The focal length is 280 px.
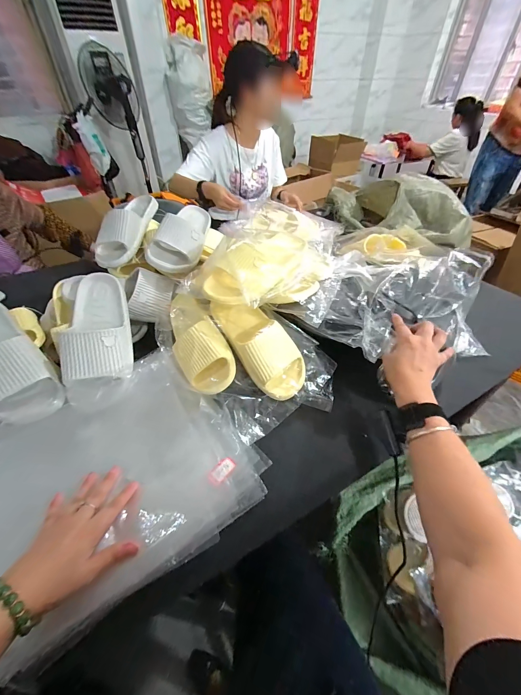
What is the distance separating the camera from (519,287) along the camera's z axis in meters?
1.376

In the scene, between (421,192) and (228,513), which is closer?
(228,513)

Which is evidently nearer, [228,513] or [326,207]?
[228,513]

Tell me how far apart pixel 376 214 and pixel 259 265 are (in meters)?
0.843

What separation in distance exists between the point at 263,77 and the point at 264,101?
8.8cm

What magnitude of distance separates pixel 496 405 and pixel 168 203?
1.835 m

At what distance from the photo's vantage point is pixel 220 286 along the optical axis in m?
0.529

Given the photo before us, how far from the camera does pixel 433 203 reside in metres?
1.101

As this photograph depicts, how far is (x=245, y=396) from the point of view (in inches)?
19.57

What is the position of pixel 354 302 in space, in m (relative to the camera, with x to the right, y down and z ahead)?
(0.190, -0.092, 0.568)

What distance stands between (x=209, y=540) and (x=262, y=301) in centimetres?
36.8

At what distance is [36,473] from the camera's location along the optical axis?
431mm

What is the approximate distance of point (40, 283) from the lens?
3.185ft

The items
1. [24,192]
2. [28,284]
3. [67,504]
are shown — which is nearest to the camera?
[67,504]

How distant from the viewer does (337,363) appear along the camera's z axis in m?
0.534

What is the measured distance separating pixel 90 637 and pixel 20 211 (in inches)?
50.21

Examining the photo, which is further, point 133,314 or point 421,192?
point 421,192

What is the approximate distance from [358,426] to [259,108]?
127.6 centimetres

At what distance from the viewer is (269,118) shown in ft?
3.991

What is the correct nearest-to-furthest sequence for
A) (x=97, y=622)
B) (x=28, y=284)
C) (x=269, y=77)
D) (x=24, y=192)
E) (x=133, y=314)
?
(x=97, y=622) → (x=133, y=314) → (x=28, y=284) → (x=269, y=77) → (x=24, y=192)

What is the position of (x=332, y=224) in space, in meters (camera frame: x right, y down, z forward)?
(0.276, -0.467, 1.072)

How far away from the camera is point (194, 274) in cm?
59.7

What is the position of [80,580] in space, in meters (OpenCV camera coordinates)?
(-0.197, 0.255, 0.308)
